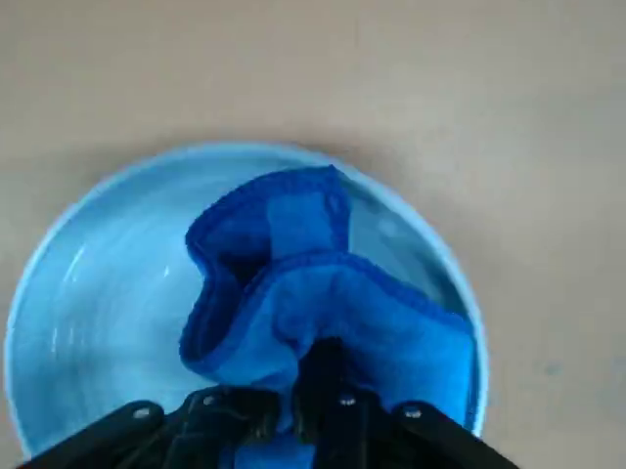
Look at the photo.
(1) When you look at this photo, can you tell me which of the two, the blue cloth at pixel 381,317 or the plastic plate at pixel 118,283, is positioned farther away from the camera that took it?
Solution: the plastic plate
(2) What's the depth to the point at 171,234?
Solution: 16.1 centimeters
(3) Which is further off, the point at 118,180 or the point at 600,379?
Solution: the point at 600,379
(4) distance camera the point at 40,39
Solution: 15.5 centimeters
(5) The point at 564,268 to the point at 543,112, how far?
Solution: 6.9 centimeters
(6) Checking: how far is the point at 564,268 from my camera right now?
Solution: 16.8 centimeters
